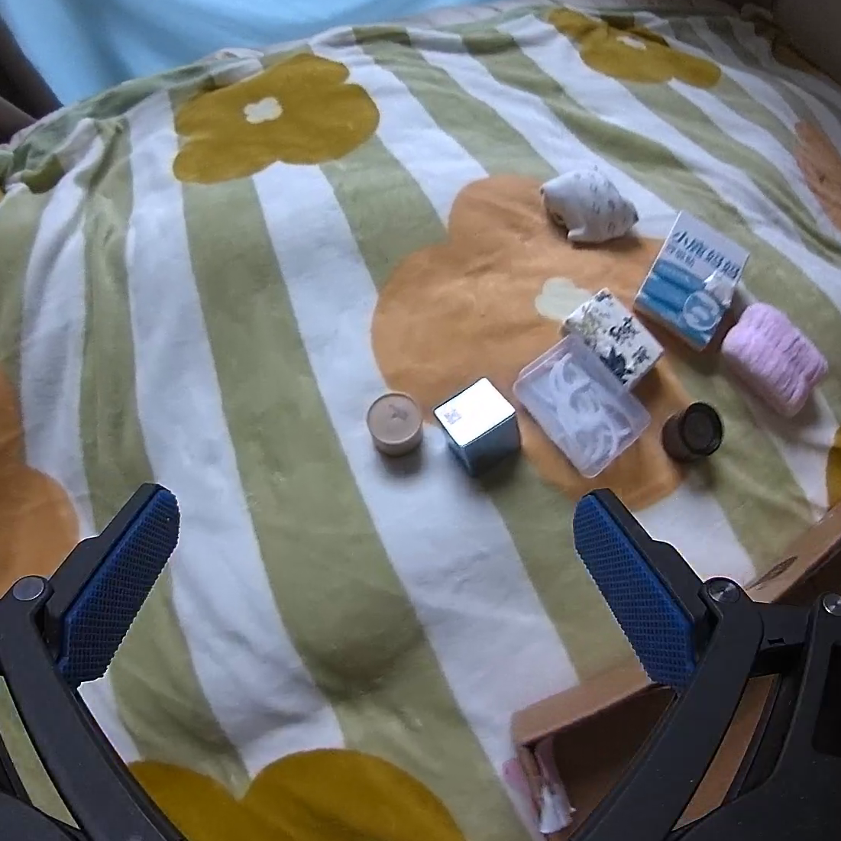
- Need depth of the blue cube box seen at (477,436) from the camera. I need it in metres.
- Roughly 0.256 metres.
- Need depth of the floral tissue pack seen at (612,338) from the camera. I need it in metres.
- Roughly 0.281 metres.
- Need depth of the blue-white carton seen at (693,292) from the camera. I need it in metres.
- Roughly 0.284 metres.
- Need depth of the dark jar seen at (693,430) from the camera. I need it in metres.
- Roughly 0.247 metres.
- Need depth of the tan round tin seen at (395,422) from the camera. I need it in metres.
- Roughly 0.285 metres.
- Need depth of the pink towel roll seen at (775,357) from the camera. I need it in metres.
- Roughly 0.240 metres.
